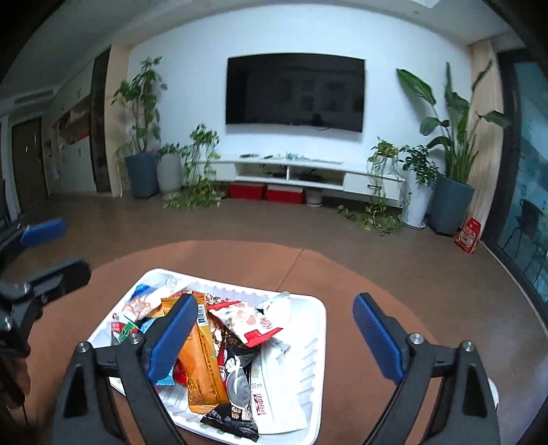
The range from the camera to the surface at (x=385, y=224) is one hundred sixty-eight centimetres.
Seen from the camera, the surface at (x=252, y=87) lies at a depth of one hundred sixty-seven centimetres.
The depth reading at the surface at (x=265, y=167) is two hundred seven centimetres.
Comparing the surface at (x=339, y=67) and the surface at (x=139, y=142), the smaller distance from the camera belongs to the surface at (x=339, y=67).
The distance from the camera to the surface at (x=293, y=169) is one hundred ninety-nine centimetres.
